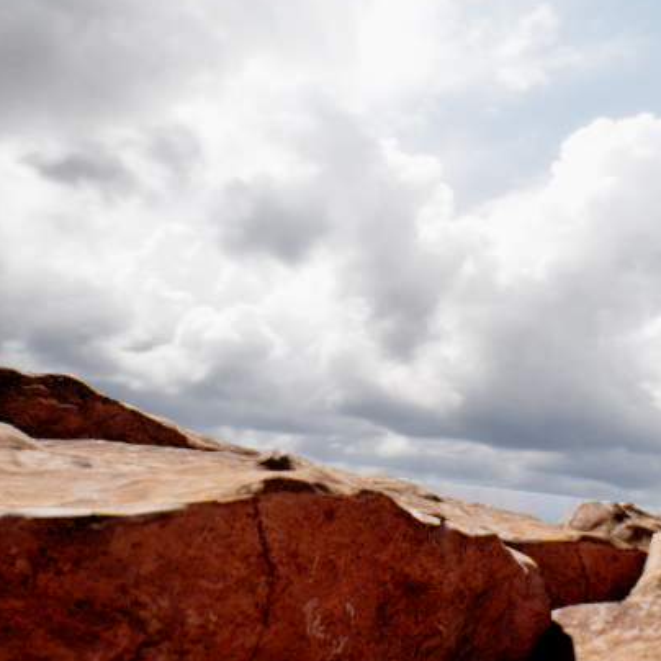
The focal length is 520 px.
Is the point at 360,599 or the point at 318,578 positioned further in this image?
the point at 360,599

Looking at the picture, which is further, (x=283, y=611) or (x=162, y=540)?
(x=283, y=611)

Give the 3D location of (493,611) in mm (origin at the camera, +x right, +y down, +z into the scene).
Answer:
(7236, 12236, 23380)

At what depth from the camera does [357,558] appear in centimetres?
1607

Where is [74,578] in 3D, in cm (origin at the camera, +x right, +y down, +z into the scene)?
(-516, 504, 1143)

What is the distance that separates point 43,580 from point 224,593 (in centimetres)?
397

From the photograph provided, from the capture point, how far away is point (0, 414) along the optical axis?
53857 millimetres

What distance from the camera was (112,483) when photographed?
658 inches

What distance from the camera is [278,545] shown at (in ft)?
46.6

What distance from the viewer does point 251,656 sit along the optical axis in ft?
45.2

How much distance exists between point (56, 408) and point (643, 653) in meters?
53.1

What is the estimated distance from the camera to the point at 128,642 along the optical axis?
39.3 ft

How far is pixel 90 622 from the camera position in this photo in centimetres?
1156

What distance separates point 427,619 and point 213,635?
8.87 meters

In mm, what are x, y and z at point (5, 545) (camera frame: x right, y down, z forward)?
(-6322, 4202, 11048)

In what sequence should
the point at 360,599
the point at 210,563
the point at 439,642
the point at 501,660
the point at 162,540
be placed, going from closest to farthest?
the point at 162,540 → the point at 210,563 → the point at 360,599 → the point at 439,642 → the point at 501,660

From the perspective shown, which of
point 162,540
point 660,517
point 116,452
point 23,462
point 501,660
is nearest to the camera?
point 162,540

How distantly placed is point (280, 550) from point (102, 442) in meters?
33.5

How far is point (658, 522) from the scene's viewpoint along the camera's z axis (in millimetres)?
55356

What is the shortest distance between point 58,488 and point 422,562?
12.0 m

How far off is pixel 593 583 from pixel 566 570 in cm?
220

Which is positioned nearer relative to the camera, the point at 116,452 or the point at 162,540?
the point at 162,540

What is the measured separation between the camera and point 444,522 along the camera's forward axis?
66.9ft
